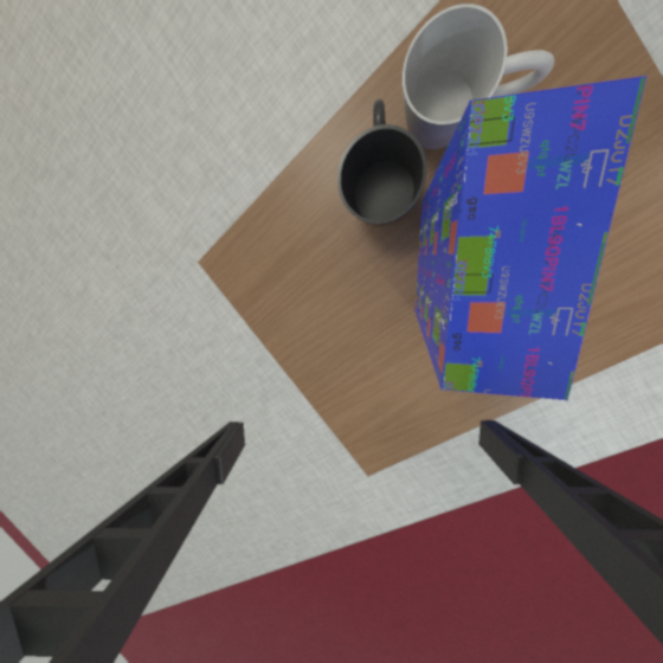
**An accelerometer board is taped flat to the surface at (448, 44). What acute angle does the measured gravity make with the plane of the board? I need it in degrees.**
4

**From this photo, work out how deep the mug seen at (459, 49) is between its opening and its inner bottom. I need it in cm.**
6.5

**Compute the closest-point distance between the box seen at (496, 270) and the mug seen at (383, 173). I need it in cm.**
0.4

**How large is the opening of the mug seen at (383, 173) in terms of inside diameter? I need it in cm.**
7.0

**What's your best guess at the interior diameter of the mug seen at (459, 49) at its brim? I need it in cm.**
7.0

